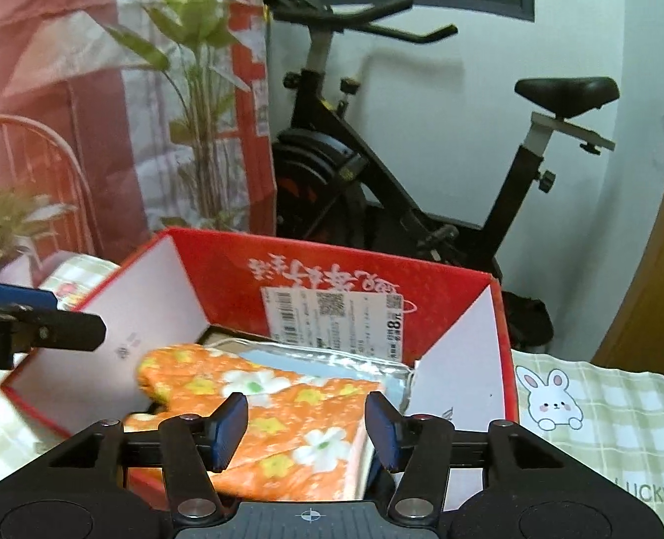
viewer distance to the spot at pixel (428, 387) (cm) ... 28.3
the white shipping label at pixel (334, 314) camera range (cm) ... 33.0
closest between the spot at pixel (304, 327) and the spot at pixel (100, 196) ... spot at pixel (304, 327)
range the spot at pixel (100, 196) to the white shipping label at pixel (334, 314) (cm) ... 51.5
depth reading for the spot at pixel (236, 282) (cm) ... 34.4
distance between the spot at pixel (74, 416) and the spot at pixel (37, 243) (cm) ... 42.8
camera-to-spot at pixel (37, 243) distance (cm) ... 47.2
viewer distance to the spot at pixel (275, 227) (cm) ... 105.9
